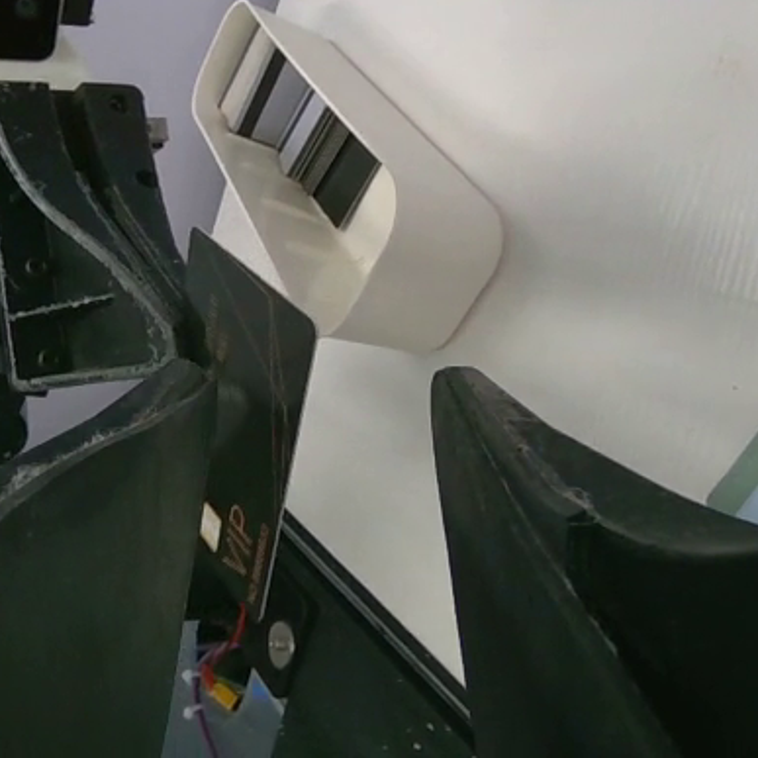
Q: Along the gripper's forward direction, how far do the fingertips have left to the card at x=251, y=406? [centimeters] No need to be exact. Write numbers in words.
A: one centimetre
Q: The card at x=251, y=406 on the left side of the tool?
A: yes
